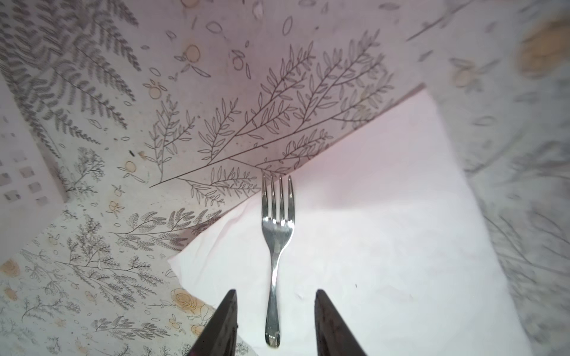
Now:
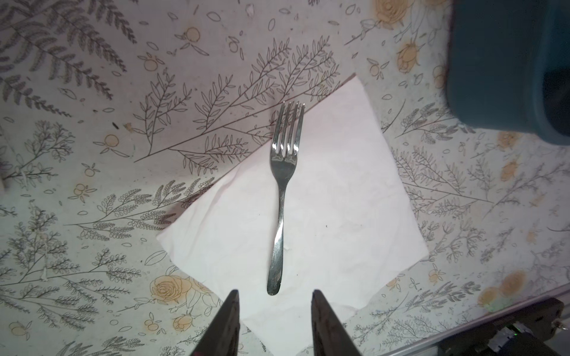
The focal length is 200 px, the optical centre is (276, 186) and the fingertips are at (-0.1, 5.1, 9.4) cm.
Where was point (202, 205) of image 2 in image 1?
[209, 237]
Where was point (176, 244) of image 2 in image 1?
[184, 270]
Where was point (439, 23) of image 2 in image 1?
out of view
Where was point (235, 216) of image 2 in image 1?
[242, 253]
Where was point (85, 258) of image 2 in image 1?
[123, 260]
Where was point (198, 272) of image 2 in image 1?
[207, 298]
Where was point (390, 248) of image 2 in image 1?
[456, 333]
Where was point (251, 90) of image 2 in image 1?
[260, 117]
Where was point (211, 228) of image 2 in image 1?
[217, 262]
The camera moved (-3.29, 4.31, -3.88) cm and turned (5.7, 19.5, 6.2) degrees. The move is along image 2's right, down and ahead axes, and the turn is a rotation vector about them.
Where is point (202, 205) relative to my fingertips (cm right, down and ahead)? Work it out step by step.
Match in image 1: (209, 237)
Lens distortion: small
With the camera's turn undone = (209, 237) rotated by (-5.7, -19.5, -6.2) degrees = (124, 285)
Shift in y = 285 - 205 = 80 px
Pixels from centre = 285 - 186 = 99 px
Depth = (focal length * move down - pixels from centre * move ahead) / shift = (200 * 4.31 - 99 * (-3.88)) / 80 = (862 - (-384.12)) / 80 = 1246.12 / 80 = 15.6 cm
Right of the camera: about -5.8 cm
Down from the camera: about 1.3 cm
From the fingertips = (right, down, depth) - fingertips = (-5.8, 1.3, 15.6) - (-0.1, 5.1, 9.4) = (-5.7, -3.8, 6.2) cm
Between the fingers? no
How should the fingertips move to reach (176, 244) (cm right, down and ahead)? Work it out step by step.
Match in image 1: (184, 270)
Lens distortion: small
With the camera's turn undone = (184, 270) rotated by (-5.7, -19.5, -6.2) degrees = (87, 339)
Shift in y = 339 - 244 = 95 px
Pixels from centre = 339 - 186 = 153 px
Depth = (focal length * move down - pixels from centre * move ahead) / shift = (200 * 4.31 - 153 * (-3.88)) / 95 = (862 - (-593.64)) / 95 = 1455.64 / 95 = 15.3 cm
Right of the camera: about -7.7 cm
Down from the camera: about 4.1 cm
From the fingertips = (right, down, depth) - fingertips = (-7.7, 4.1, 15.3) - (-0.1, 5.1, 9.4) = (-7.6, -1.0, 5.9) cm
Between the fingers? no
